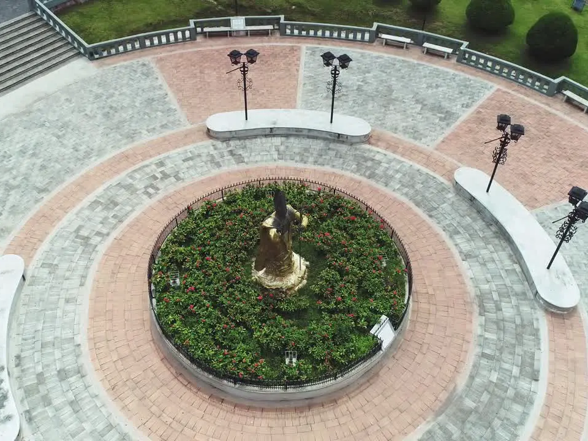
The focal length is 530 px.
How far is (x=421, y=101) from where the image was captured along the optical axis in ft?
104

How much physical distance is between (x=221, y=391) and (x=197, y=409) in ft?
3.31

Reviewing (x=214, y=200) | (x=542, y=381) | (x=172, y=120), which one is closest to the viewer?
(x=542, y=381)

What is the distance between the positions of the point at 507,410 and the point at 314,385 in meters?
6.81

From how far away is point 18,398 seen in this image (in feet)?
61.1

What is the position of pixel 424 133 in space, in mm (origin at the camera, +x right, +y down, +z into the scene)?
(7268, -4852, 29695)

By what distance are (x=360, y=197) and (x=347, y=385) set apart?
990 centimetres

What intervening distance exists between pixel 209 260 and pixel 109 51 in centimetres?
1930

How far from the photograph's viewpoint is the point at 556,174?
2744cm

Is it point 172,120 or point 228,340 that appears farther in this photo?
point 172,120

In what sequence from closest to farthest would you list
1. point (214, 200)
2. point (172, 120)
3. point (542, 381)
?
point (542, 381) < point (214, 200) < point (172, 120)

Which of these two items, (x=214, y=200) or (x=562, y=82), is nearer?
(x=214, y=200)

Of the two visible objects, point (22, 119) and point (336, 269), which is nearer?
point (336, 269)

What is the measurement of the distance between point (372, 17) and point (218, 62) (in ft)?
43.9

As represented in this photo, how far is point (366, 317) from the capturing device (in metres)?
20.5

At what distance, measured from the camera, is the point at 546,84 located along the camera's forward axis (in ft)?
106

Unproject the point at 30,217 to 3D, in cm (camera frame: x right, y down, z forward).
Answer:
(-1212, -16, 2462)

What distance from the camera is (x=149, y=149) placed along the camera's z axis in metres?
28.2

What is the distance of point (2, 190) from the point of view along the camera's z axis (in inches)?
1014

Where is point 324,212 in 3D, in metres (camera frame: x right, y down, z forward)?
(1.41, -0.35, 24.31)

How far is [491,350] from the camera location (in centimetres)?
2032

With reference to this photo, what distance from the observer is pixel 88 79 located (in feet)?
107

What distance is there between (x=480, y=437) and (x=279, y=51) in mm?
26422
